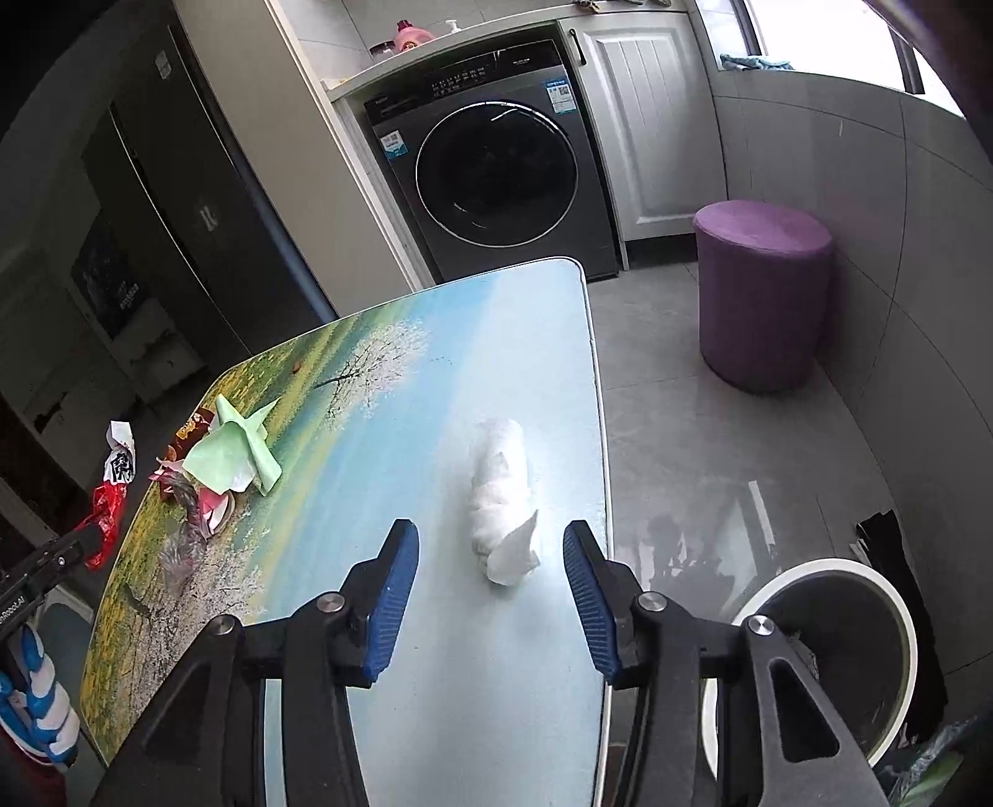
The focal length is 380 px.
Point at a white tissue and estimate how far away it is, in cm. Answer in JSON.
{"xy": [501, 516], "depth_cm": 15.3}
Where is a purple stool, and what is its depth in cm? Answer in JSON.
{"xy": [767, 259], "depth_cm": 47.0}
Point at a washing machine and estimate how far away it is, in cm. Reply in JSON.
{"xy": [484, 141], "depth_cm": 85.0}
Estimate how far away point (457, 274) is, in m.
1.203
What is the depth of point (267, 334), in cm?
139.5
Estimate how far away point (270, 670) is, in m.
0.060
